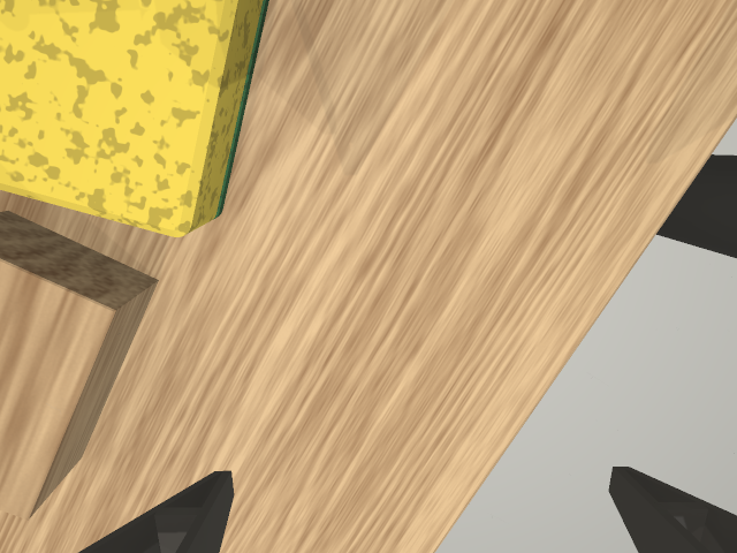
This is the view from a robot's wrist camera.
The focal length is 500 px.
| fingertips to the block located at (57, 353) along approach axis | 3.2 cm |
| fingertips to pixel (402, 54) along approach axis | 6.7 cm |
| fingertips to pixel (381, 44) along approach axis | 6.7 cm |
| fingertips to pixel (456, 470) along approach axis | 6.0 cm |
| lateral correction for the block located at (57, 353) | left |
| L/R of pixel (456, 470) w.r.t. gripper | right |
